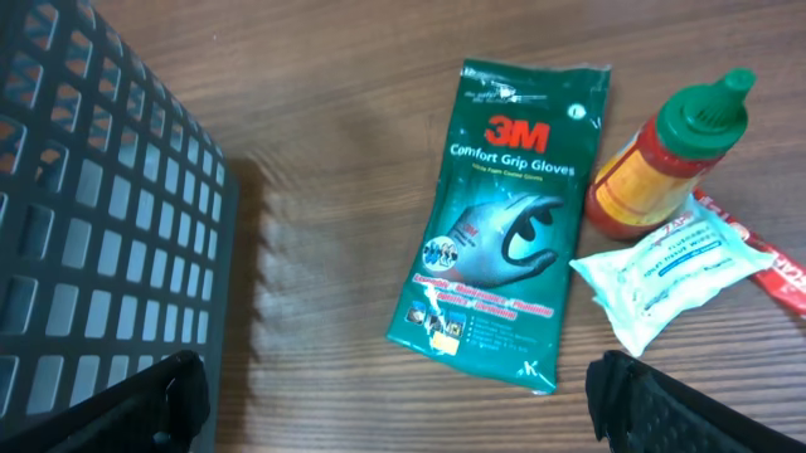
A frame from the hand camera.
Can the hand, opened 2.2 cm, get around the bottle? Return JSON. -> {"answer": false}
